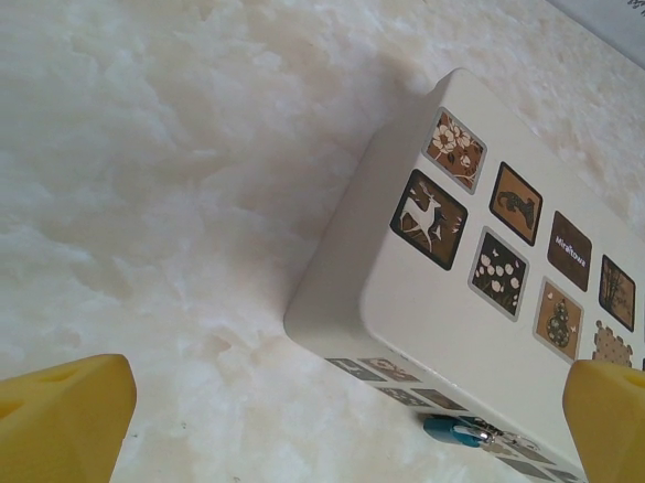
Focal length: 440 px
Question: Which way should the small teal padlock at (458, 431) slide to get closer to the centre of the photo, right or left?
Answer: Left

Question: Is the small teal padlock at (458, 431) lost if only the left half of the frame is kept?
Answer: Yes

